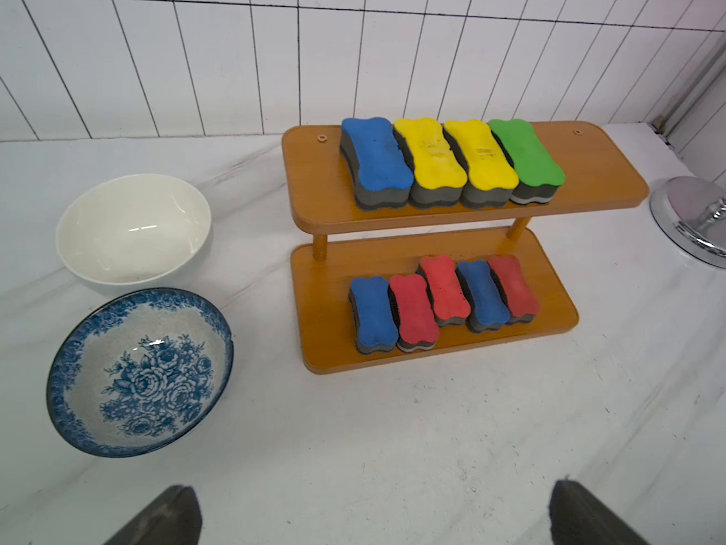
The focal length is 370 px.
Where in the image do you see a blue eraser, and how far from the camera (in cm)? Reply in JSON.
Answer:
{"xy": [372, 155], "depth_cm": 25.2}

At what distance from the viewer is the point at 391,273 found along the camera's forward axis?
0.393 metres

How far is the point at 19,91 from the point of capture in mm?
426

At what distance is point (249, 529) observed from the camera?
0.853 ft

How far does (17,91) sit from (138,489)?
0.438 metres

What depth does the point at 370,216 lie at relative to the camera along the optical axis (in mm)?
250

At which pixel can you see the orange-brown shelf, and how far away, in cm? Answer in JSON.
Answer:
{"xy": [606, 178], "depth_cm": 30.7}

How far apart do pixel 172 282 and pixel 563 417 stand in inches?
14.35

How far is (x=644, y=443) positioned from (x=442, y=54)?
1.584ft

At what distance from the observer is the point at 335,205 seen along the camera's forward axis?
9.85 inches

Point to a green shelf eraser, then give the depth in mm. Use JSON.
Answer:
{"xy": [525, 155], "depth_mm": 279}

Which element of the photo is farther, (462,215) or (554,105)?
(554,105)

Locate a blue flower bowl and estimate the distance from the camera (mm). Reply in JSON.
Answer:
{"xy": [139, 371], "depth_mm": 299}

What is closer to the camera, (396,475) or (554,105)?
(396,475)

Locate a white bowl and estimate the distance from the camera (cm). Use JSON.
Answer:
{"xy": [133, 235], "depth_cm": 36.0}

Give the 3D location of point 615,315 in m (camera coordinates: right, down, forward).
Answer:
(0.283, 0.046, 0.415)

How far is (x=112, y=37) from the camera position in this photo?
41.1 cm

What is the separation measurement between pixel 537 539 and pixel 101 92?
616mm

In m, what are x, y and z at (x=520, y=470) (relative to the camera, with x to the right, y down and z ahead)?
(0.133, 0.157, 0.309)

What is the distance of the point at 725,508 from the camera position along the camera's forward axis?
0.314m

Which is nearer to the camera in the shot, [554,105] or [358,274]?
[358,274]

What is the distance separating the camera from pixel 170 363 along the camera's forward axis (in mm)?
308
